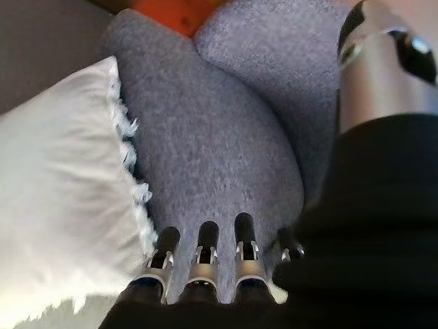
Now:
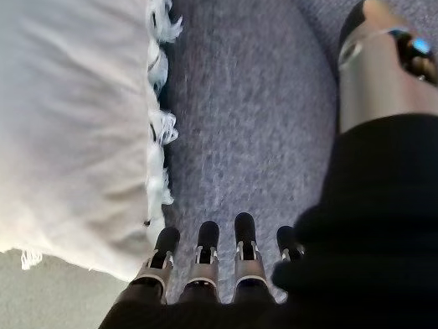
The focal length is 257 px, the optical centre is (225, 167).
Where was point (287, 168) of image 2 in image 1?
[231, 192]
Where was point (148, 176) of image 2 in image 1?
[139, 228]
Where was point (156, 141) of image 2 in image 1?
[139, 204]
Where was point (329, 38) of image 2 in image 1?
[249, 79]
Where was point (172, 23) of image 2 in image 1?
[131, 122]
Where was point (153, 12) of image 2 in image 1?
[117, 124]
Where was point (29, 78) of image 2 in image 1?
[58, 195]
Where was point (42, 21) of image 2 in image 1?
[55, 160]
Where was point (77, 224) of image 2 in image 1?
[106, 268]
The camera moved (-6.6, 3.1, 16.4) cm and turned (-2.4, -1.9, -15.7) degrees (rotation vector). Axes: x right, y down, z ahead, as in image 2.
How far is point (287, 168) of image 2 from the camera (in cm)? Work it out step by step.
Same point in image 1: (231, 192)
Lens distortion: small
With the camera's turn undone = (231, 192) rotated by (2.4, 1.9, 15.7) degrees = (234, 183)
Parallax in x = 234 - 287 = -53 px
Pixels from centre = 234 - 225 = 9 px
Depth = (focal length × move right - pixels from centre × move ahead) / parallax = (257 × (-6.6) - 9 × 16.4) / (-53) = (-1696.2 - 147.6) / (-53) = -1843.8 / (-53) = 34.8 cm
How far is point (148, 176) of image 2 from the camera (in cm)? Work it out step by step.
Same point in image 1: (139, 228)
Lens distortion: small
With the camera's turn undone = (139, 228) rotated by (2.4, 1.9, 15.7) degrees = (137, 192)
Parallax in y = 192 - 176 = 16 px
Pixels from centre = 192 - 167 = 25 px
Depth = (focal length × move down - pixels from centre × move ahead) / parallax = (257 × 3.1 - 25 × 16.4) / 16 = (796.7 - 410) / 16 = 386.7 / 16 = 24.2 cm
